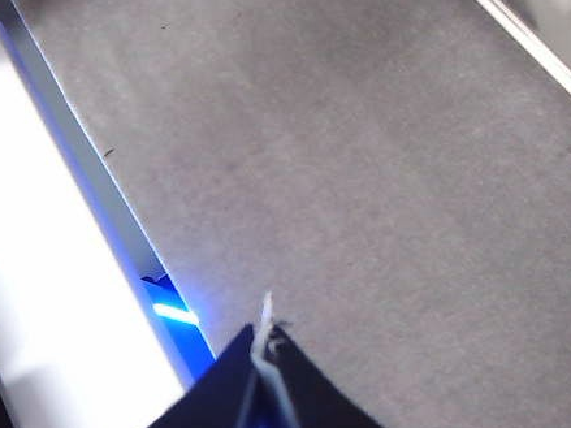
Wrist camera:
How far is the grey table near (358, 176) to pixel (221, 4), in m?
0.168 meters.

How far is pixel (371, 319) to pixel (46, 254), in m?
0.246 meters.

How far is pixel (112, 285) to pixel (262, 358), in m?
0.329 meters.

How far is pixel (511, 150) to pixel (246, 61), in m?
0.187 meters.

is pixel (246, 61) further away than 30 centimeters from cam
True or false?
True.

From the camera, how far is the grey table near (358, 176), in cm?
38.1 centimeters.

